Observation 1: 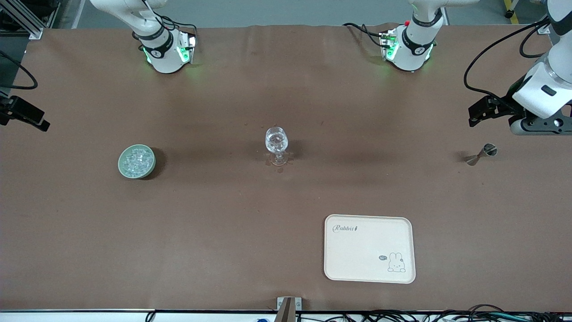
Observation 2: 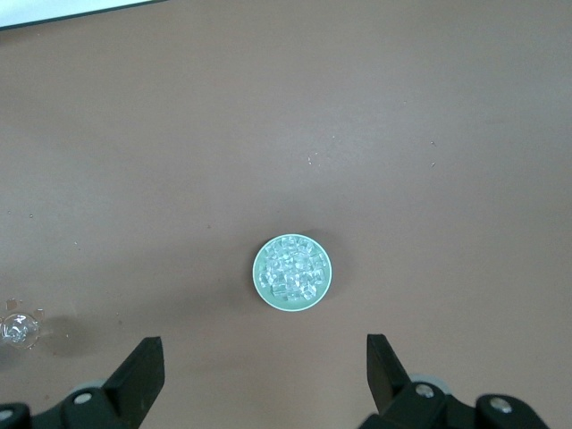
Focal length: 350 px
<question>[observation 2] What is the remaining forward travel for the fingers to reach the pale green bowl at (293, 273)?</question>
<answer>43.5cm.</answer>
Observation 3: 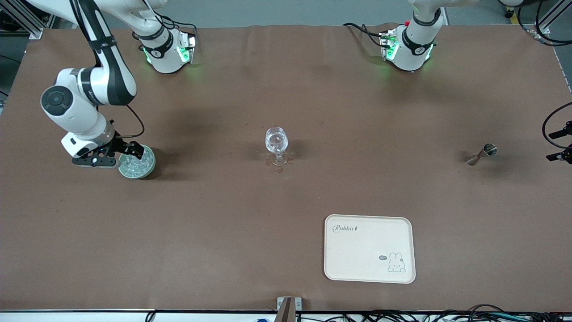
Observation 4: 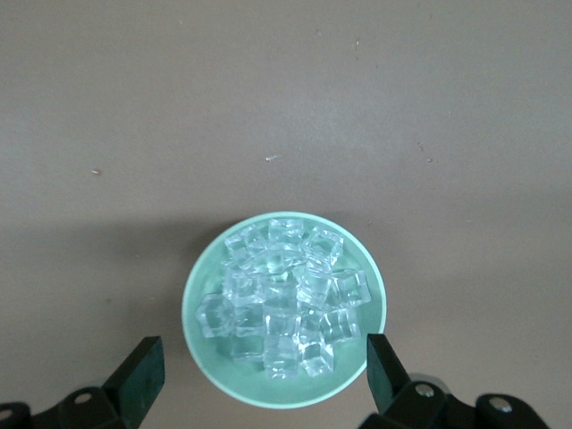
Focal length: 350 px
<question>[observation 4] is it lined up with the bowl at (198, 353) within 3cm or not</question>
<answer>Nope.</answer>
